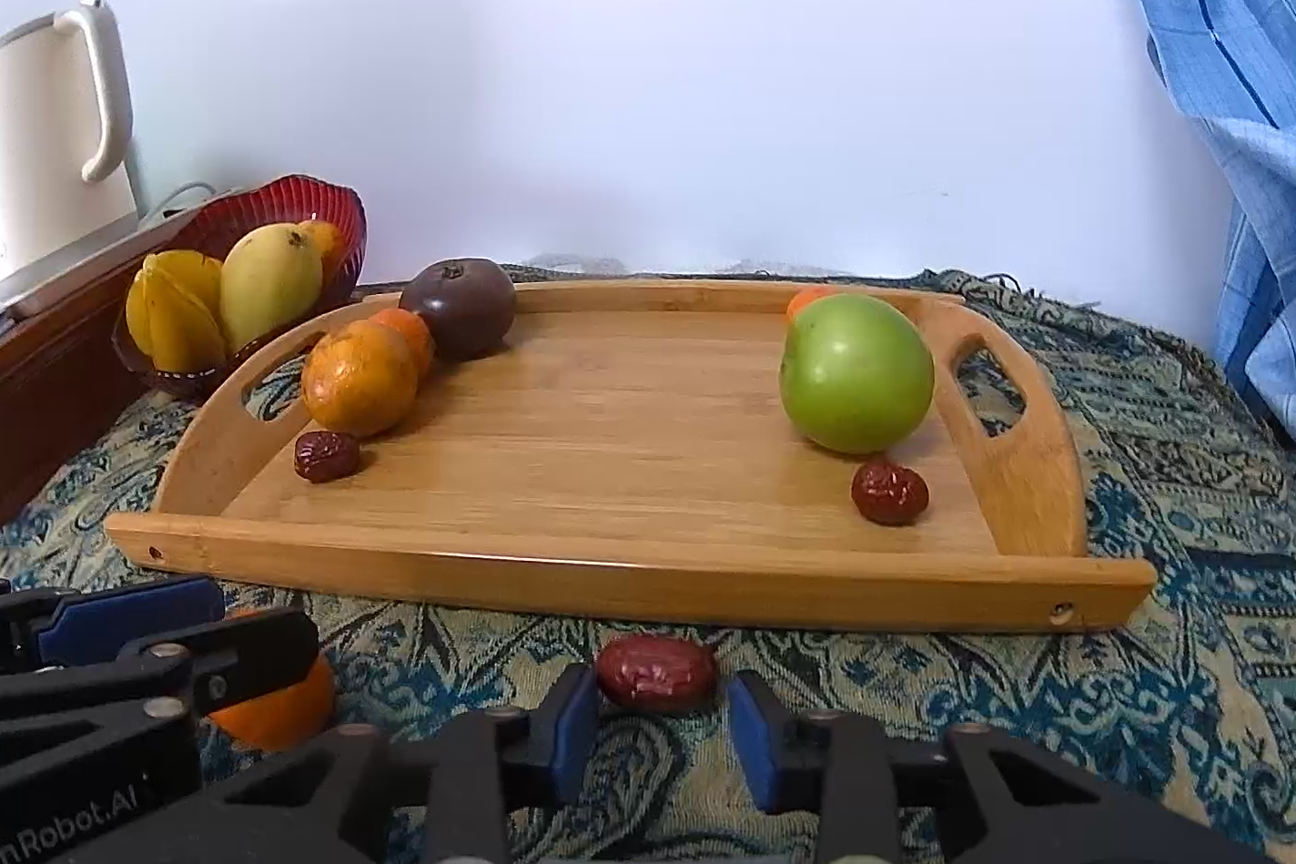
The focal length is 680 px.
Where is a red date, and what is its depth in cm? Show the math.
Pixel: (654, 672)
Edges: (653, 713), (659, 635)
Span in pixels = sqrt((659 - 653)**2 + (713 - 635)**2) = 78 px
Physical span ~ 2.0 cm
Depth = focal length * physical span / span in pixels = 680 * 2.0 / 78 = 17.4 cm
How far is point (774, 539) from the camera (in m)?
0.216
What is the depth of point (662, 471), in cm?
25.0
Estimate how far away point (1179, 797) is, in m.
0.135
